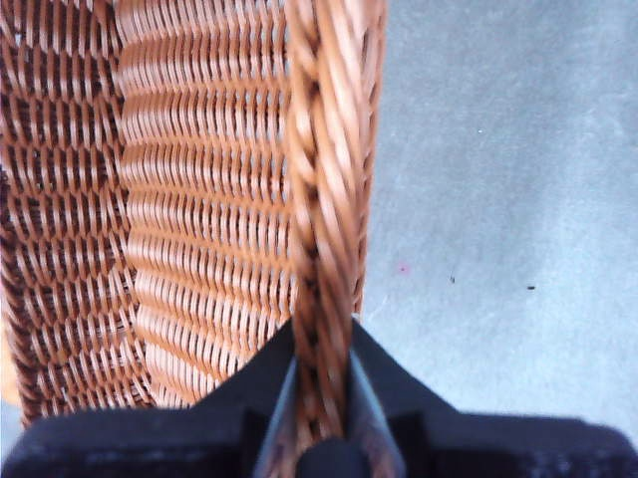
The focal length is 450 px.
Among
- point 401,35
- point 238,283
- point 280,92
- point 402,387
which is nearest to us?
point 402,387

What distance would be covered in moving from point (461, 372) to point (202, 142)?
250 mm

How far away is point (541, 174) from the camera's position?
12.99 inches

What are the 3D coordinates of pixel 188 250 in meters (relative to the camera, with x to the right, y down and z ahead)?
(-0.068, 0.006, 0.222)

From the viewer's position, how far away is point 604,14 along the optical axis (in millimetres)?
324

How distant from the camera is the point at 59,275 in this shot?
24.0 cm

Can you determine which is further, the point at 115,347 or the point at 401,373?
the point at 115,347

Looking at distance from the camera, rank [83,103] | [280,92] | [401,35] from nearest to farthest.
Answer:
[280,92] < [83,103] < [401,35]

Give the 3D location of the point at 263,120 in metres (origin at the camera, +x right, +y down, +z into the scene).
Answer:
(-0.026, -0.048, 0.183)

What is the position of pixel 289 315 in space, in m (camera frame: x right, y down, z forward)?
(-0.015, 0.032, 0.183)

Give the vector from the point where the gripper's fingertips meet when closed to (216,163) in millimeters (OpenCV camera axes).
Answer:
(-50, -59, 69)

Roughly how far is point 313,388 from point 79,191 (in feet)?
0.655

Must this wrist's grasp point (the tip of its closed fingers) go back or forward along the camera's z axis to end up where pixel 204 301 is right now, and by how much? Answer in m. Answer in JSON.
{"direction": "forward", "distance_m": 0.084}

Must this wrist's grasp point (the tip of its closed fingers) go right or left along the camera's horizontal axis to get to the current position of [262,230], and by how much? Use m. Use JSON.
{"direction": "left", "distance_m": 0.027}

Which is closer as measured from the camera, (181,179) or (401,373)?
(401,373)

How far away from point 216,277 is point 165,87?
0.097 metres

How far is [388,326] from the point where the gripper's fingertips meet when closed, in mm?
226

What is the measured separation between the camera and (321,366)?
10.5cm

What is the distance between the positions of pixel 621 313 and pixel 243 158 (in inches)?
11.15

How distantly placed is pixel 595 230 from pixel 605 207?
1.7cm

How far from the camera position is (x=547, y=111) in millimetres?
331

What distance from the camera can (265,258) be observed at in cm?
19.0

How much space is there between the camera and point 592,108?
32.4 centimetres

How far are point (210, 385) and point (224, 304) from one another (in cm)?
4.4

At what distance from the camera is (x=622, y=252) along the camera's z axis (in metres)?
0.316

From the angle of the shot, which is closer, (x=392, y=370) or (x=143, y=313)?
(x=392, y=370)

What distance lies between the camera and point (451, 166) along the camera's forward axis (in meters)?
0.345
